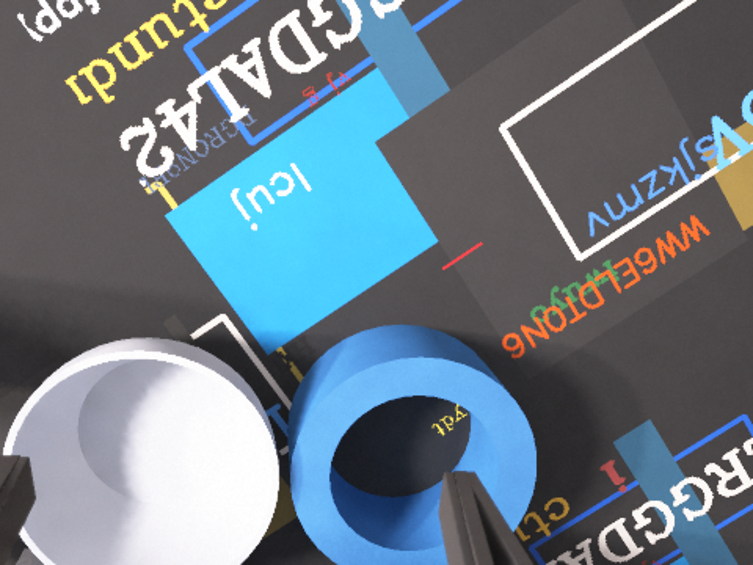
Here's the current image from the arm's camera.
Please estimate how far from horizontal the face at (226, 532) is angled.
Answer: 76 deg
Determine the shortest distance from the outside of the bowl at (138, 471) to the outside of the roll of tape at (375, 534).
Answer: 0.5 centimetres
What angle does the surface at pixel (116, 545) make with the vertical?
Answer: 19 deg
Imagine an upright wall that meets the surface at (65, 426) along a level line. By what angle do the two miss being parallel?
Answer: 39 deg
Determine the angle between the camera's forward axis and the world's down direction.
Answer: 16 deg
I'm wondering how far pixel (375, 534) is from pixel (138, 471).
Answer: 11.9 centimetres
